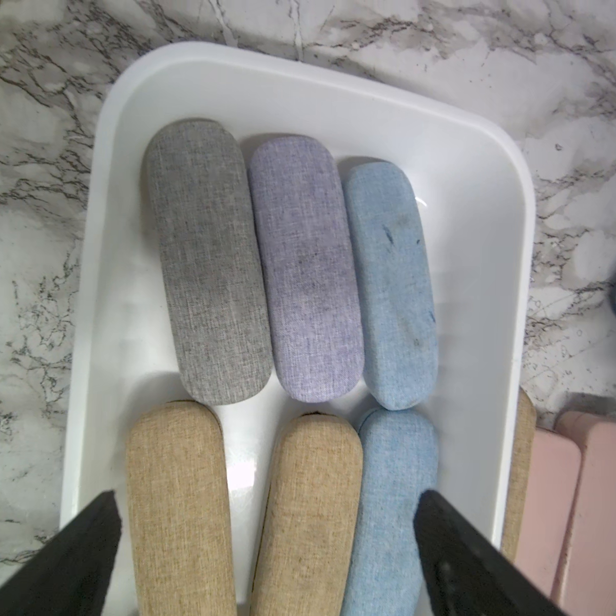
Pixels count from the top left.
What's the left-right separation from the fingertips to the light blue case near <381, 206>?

8 cm right.

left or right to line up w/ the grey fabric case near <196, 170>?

Left.

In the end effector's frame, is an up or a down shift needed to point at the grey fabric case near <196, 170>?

Up.

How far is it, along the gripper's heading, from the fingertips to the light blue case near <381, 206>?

Approximately 16 cm.

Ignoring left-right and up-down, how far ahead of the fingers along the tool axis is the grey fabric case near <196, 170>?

Approximately 14 cm.

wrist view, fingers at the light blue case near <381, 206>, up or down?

Up.

